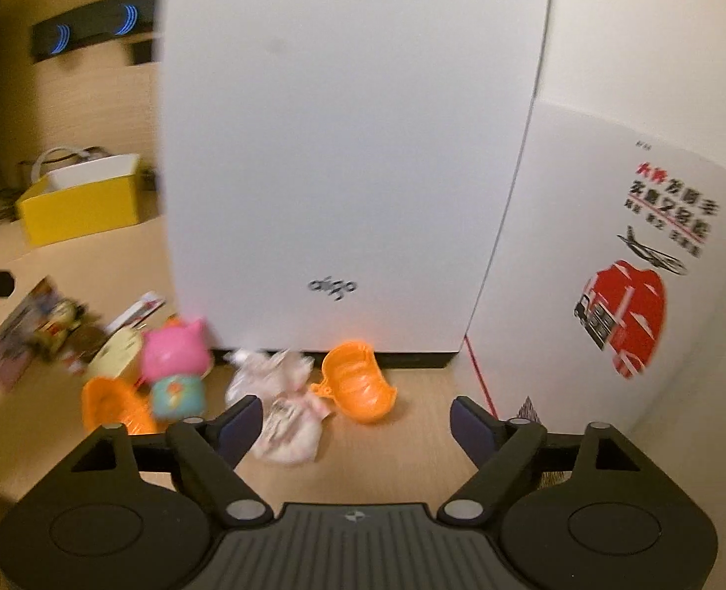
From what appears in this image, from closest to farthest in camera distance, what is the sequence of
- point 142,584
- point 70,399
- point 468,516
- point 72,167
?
point 142,584, point 468,516, point 70,399, point 72,167

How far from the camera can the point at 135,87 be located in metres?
0.475

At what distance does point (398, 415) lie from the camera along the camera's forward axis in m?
0.231

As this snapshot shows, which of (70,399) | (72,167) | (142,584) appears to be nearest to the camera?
(142,584)

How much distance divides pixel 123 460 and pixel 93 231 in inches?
19.89

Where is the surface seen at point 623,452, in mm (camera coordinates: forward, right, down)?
(65, 63, 36)

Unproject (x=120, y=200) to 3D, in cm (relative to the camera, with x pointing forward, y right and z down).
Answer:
(41.5, -33.3, -13.8)

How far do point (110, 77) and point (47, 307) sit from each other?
48.9 centimetres

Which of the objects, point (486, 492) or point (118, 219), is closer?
point (486, 492)

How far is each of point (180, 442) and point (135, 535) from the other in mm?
35

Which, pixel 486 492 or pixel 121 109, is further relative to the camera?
pixel 121 109

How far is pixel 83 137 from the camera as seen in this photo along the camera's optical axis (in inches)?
19.47

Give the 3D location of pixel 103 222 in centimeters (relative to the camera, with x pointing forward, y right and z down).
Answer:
(41.8, -36.5, -10.9)

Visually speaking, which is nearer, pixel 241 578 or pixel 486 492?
pixel 241 578

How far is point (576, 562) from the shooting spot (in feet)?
0.119

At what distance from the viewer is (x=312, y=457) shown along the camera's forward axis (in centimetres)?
19.8

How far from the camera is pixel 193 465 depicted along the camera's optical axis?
0.065 m

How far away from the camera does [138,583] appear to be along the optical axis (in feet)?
0.102

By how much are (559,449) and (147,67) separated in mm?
713

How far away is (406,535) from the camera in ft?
0.161

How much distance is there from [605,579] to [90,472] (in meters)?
0.094

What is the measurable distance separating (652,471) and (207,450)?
0.330 ft

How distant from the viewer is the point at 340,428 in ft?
0.723
